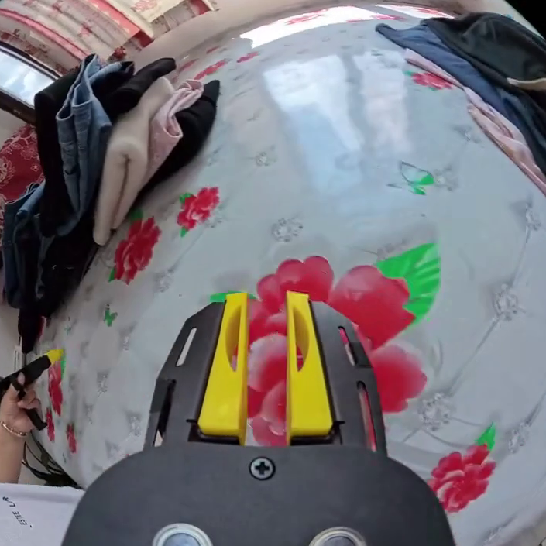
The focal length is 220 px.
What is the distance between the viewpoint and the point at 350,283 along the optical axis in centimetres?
19.1

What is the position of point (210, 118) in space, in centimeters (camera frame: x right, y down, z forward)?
(-12.0, -32.1, 38.0)

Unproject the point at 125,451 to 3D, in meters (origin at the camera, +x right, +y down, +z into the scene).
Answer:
(-0.238, 0.284, 0.221)

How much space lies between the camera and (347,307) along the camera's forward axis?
185 mm

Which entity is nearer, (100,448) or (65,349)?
(100,448)

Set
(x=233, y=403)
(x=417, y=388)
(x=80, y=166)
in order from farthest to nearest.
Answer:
(x=80, y=166) > (x=417, y=388) > (x=233, y=403)

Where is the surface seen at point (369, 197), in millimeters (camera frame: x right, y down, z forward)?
(101, -81, 213)

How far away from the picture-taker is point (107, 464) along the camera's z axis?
0.225 metres

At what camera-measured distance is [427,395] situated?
5.29 inches

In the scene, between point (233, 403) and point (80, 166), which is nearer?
point (233, 403)

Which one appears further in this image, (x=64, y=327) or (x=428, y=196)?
(x=64, y=327)

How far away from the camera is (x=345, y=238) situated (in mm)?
207

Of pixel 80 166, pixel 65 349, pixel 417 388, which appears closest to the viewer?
pixel 417 388

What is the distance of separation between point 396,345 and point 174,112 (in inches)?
17.68

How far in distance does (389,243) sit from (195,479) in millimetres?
215

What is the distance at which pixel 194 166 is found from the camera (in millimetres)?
357

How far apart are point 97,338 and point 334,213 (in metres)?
0.461

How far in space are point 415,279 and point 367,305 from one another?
0.050 m

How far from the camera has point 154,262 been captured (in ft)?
1.024

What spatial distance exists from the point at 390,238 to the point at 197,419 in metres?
0.206

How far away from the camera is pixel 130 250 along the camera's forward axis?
0.357 metres

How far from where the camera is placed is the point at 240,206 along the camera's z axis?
10.86 inches

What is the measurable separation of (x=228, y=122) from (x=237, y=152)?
0.392 feet
